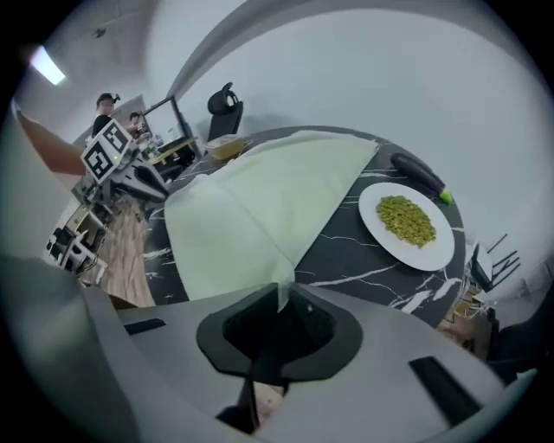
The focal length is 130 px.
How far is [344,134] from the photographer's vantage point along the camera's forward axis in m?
0.40

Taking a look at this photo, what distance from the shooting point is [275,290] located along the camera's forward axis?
0.10m

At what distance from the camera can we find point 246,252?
140mm

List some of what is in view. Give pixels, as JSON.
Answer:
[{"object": "dark eggplant", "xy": [418, 176]}]

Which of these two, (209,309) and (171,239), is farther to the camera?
(171,239)

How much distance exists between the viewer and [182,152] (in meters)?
1.76

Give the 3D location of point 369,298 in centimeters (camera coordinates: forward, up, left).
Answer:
(9.9, -7.4, -8.2)

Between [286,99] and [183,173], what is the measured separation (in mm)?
725

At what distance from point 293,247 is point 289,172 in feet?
0.50

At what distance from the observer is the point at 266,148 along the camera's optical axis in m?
0.35

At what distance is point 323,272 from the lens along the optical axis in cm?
12.4

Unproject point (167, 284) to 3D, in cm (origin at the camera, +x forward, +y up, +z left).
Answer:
(13.1, -8.7, 15.3)

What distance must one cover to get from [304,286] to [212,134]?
1.06 metres

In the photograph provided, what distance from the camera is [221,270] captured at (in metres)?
0.13

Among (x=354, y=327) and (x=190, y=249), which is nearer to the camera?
(x=354, y=327)

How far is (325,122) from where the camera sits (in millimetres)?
609

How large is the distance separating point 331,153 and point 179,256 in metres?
0.36

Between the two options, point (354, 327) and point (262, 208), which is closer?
point (354, 327)
